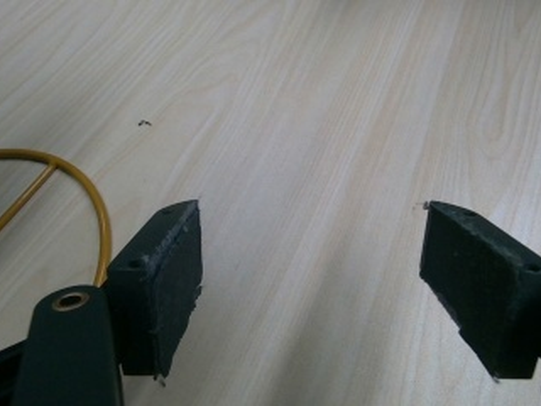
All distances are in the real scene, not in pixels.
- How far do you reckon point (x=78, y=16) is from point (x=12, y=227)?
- 18.4 cm
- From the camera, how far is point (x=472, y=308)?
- 8.1 cm
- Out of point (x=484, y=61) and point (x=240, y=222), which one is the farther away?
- Point (x=484, y=61)
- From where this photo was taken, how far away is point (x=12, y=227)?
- 19.7 cm
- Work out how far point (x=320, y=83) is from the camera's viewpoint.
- 23.3 cm
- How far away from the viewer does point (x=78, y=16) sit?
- 28.9 cm
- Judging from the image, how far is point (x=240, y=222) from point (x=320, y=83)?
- 10.7 cm
